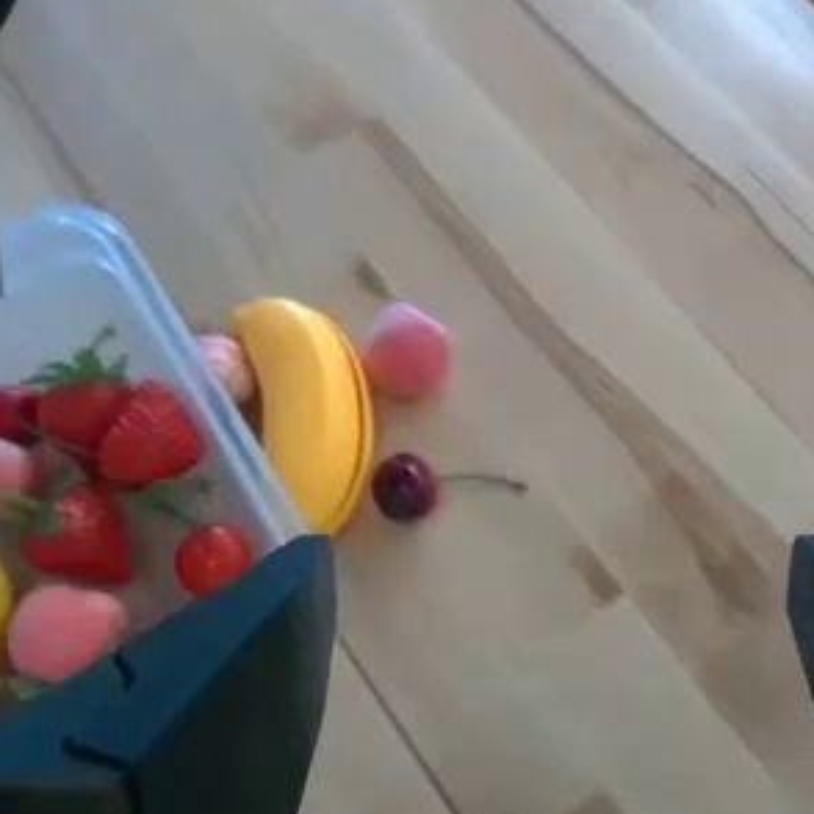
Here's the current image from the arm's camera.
Quick one: depth of the banana? Tell me briefly. Maybe 0.300 metres.
What's the minimum gripper opening that fits around the pink fruit? Tell me briefly. Roughly 0.032 metres.
need distance the pink fruit @ column 411, row 350 to the banana @ column 314, row 408
Tell me briefly. About 0.041 metres apart.
Depth of the cherry from the viewer? Tell me briefly. Around 0.302 metres.
